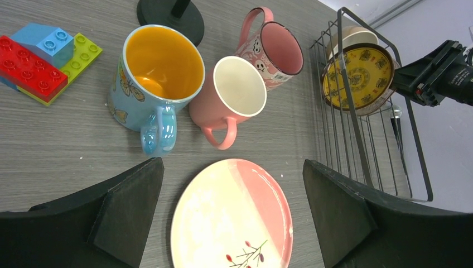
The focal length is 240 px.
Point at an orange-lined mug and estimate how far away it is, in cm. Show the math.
Pixel: (160, 73)
Endpoints: (132, 129), (178, 32)
Size in pixels = √((178 - 132)² + (129 - 32)²) = 107 px
Real size ≈ 13.0 cm
Distance from the camera = focal length × real size / size in pixels = 240 × 13.0 / 107 = 29.2 cm
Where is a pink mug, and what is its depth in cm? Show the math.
Pixel: (235, 100)
Endpoints: (201, 129), (255, 67)
Size in pixels = √((255 - 201)² + (129 - 67)²) = 82 px
Real size ≈ 11.6 cm
Distance from the camera = focal length × real size / size in pixels = 240 × 11.6 / 82 = 34.0 cm
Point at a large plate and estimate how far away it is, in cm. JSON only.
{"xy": [232, 226], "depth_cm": 35.2}
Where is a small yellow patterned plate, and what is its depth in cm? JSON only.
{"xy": [367, 58], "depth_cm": 50.6}
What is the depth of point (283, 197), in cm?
41.0
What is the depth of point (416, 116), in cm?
74.5
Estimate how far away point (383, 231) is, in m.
0.07
